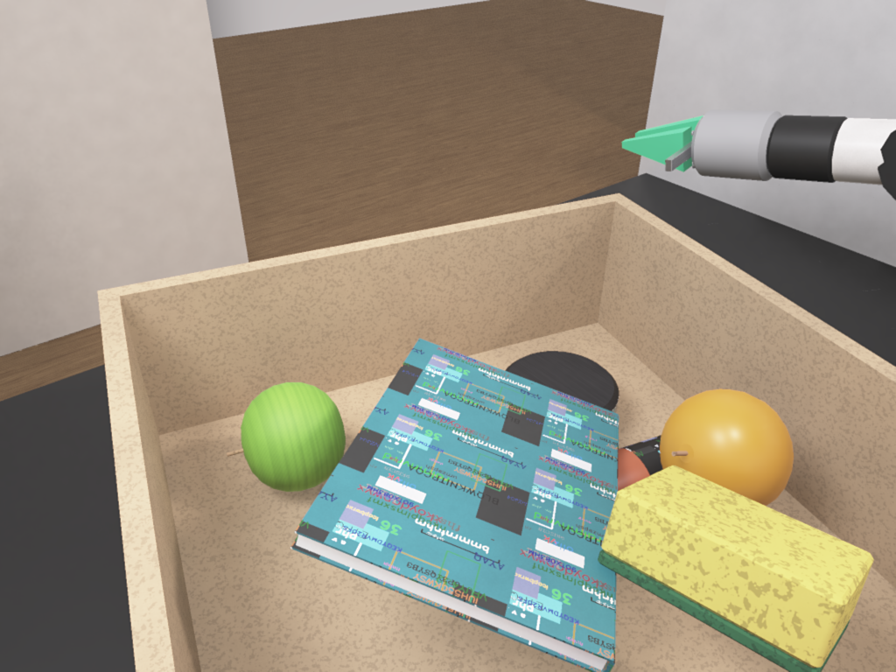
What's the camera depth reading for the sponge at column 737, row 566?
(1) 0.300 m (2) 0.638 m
1

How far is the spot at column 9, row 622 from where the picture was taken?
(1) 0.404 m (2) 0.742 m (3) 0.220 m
1

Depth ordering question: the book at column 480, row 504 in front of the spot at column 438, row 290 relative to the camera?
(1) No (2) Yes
2

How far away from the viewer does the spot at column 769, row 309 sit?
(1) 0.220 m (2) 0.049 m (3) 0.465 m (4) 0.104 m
3

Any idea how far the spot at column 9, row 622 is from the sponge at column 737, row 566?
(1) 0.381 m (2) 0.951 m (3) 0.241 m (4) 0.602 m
1

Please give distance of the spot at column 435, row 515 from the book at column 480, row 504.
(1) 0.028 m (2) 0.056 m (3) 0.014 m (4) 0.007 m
1

